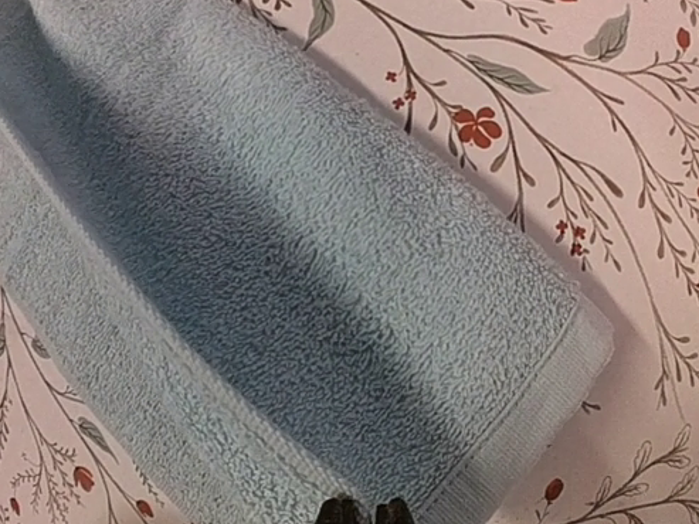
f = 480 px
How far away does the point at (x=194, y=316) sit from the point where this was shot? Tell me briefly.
Somewhere near 15.9 cm.
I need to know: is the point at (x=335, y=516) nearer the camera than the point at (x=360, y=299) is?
Yes
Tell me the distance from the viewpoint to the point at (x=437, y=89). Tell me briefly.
I'd say 15.7 cm.
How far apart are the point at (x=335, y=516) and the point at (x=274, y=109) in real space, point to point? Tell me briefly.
roughly 13.2 cm
